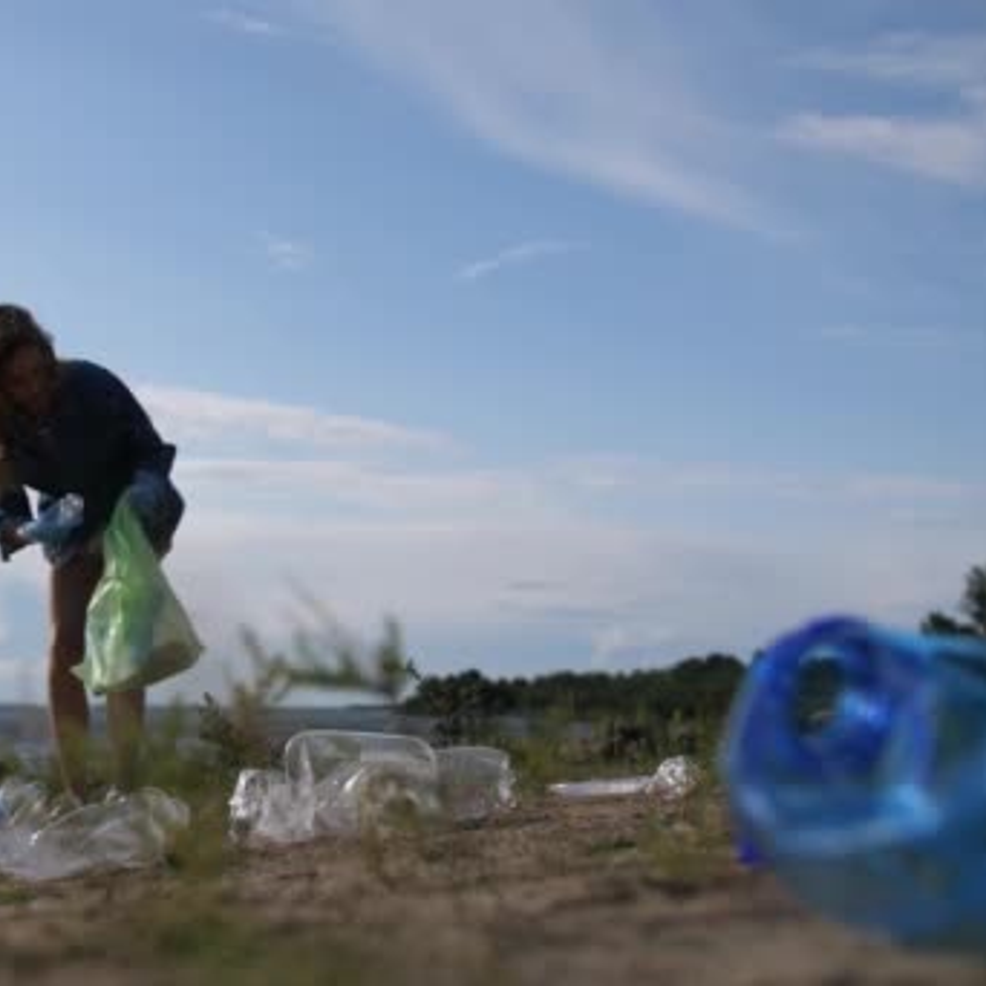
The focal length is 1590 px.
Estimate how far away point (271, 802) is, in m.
4.652
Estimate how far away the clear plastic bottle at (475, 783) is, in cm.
503.5
